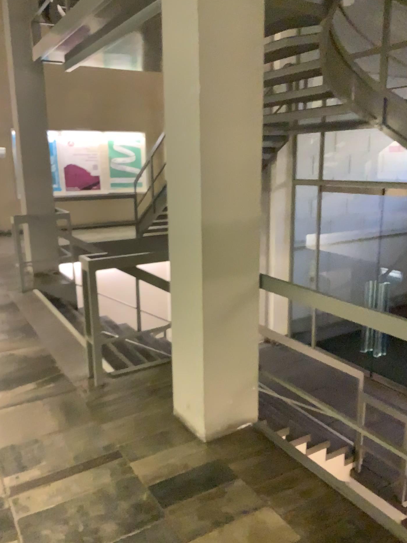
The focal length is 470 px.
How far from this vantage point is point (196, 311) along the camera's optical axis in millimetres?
2499

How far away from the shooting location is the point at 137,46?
425 cm

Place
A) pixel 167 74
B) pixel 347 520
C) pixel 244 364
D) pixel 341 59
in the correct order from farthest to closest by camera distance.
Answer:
pixel 341 59 > pixel 244 364 > pixel 167 74 > pixel 347 520

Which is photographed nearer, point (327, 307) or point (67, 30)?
point (327, 307)

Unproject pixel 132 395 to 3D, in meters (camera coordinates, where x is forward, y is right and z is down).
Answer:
(3.11, -0.47, 0.82)

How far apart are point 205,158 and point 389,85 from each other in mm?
2721

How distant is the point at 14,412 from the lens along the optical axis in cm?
291

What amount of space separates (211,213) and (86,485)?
145 centimetres

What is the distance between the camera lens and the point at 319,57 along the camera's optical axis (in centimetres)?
409

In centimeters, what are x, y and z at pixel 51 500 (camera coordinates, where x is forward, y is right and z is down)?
(216, -70, 105)

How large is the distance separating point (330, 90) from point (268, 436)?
10.6 feet

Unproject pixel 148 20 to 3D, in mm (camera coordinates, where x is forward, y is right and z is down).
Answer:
(3538, -421, -1911)

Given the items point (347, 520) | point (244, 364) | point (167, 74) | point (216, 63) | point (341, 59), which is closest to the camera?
point (347, 520)

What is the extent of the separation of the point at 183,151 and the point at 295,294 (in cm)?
93

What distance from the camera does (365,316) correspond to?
209 centimetres

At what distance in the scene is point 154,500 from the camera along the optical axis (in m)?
2.15

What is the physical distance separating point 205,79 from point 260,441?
190 centimetres

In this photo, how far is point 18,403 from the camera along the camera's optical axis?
9.91 ft

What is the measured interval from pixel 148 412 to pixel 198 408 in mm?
415

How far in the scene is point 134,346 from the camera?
390cm

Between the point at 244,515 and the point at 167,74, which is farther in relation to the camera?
the point at 167,74

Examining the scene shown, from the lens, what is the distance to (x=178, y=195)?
8.25 ft

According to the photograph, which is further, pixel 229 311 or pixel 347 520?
pixel 229 311
